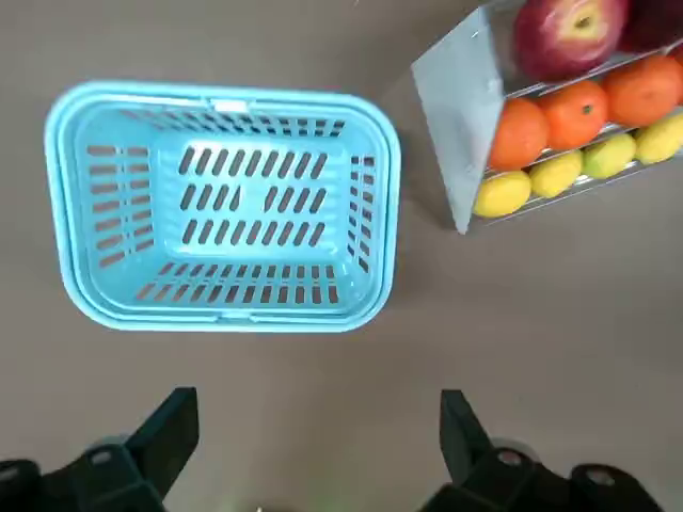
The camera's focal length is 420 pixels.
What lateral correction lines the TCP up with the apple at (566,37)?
right: 17.3 cm
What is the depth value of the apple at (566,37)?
30.9 cm
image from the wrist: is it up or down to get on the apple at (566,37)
up
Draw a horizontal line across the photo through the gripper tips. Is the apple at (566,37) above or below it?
above
